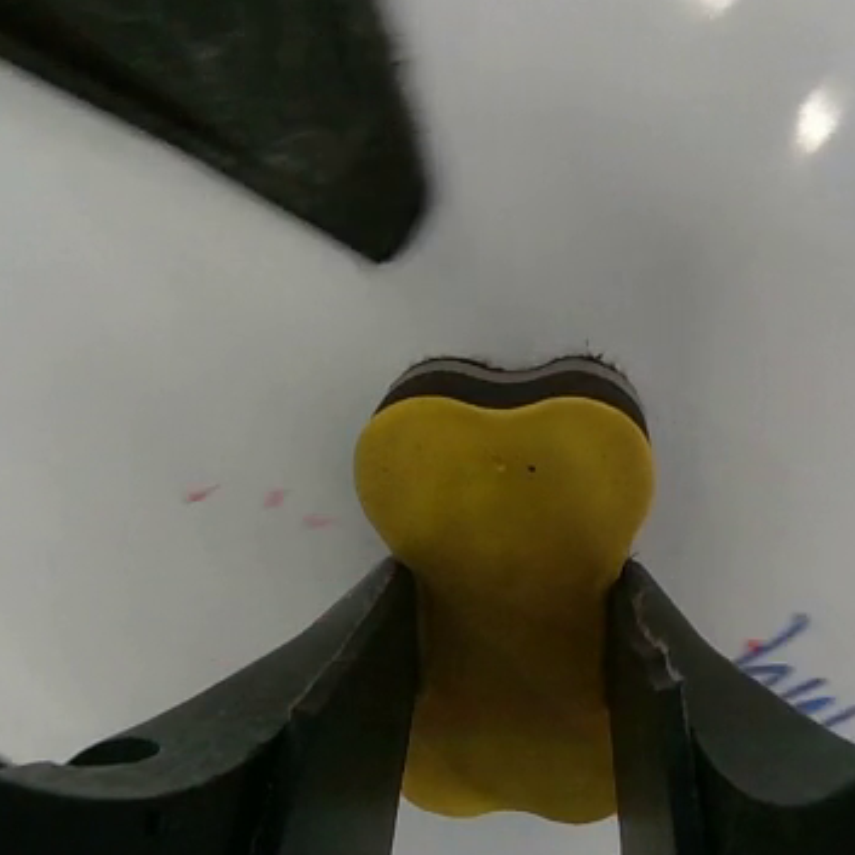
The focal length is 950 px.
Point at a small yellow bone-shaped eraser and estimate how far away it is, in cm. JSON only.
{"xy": [502, 480], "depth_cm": 12.6}
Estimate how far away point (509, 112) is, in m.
0.13
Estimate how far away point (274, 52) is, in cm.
11.1
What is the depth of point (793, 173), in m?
0.13
